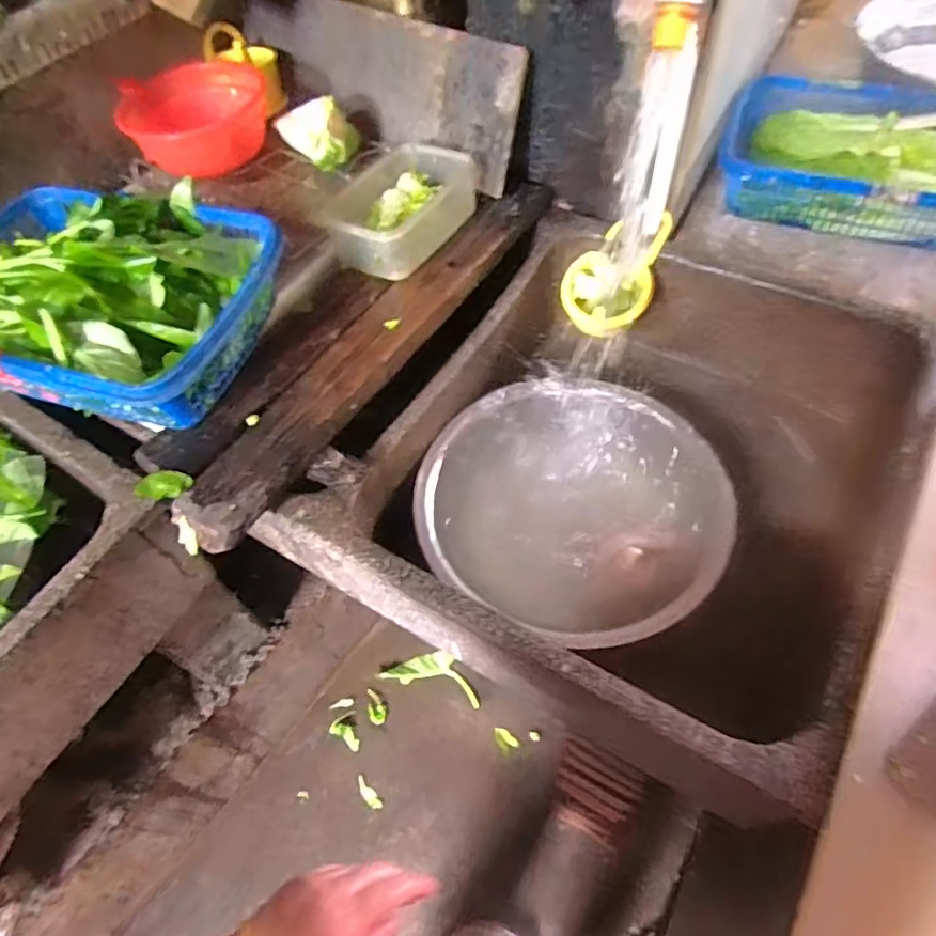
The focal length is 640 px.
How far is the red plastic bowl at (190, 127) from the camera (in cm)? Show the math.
Opposite edges: (113, 117), (266, 117)
Actual span ≈ 20.6 cm
Apparent span = 266 − 113 = 153 px
Depth = focal length × actual span / apparent span = 640 × 20.6 / 153 = 86.2 cm
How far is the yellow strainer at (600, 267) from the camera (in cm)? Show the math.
Opposite edges: (566, 316), (672, 218)
Actual span ≈ 19.0 cm
Apparent span = √((672 − 566)² + (316 − 218)²) = 144 px
Depth = focal length × actual span / apparent span = 640 × 19.0 / 144 = 84.4 cm
